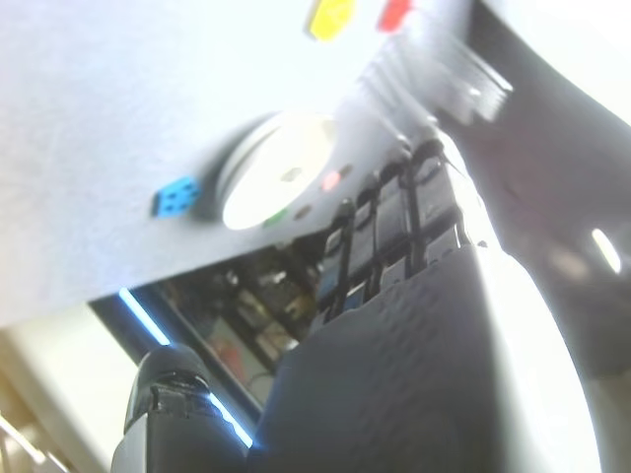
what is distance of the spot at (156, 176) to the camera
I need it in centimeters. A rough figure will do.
Roughly 30 centimeters
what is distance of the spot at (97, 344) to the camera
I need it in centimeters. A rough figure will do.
Roughly 71 centimeters
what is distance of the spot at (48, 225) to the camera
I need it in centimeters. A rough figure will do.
Roughly 25 centimeters
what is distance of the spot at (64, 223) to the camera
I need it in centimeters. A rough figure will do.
Roughly 26 centimeters
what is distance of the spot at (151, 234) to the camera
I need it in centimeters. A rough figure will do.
Roughly 35 centimeters
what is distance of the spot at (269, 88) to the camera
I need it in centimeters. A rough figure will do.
Roughly 33 centimeters
